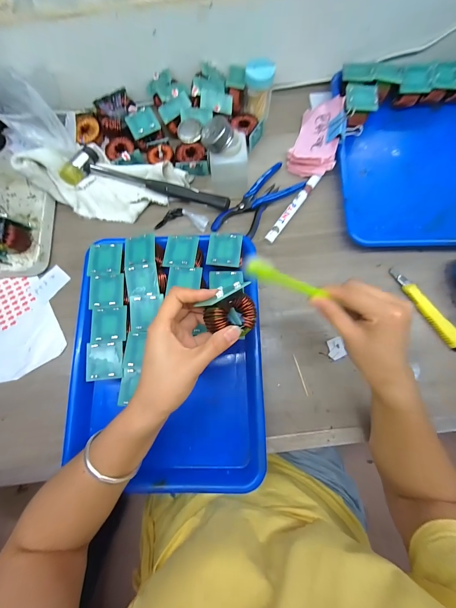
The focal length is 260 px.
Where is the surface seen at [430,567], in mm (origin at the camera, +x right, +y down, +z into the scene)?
(184, 240, 238)

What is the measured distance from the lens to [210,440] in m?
0.343

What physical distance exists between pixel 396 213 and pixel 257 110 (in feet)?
0.949

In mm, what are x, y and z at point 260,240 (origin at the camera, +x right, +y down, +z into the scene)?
(51, -100, 411)

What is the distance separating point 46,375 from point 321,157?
0.530m

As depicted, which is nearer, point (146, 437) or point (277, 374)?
point (146, 437)

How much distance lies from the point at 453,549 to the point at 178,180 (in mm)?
534

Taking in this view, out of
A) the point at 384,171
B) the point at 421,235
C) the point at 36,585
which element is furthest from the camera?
the point at 384,171

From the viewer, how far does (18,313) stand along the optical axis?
0.397 m

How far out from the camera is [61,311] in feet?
1.292

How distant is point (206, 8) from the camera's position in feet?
1.200

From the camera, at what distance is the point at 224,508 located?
0.957 feet

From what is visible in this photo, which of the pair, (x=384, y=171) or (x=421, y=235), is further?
(x=384, y=171)

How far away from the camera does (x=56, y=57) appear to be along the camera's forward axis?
476 millimetres

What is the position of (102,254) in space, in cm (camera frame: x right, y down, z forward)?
(-17.4, -6.8, 36.0)

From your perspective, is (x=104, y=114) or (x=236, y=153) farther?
(x=104, y=114)

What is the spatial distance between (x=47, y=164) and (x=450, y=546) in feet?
2.168

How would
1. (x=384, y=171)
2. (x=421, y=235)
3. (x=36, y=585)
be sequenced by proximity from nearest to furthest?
(x=36, y=585), (x=421, y=235), (x=384, y=171)

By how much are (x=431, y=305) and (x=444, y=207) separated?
17.0cm

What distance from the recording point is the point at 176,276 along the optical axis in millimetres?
349

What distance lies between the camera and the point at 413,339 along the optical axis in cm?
37.8

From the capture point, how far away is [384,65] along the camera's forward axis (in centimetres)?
42.9

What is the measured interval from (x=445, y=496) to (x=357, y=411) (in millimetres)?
112
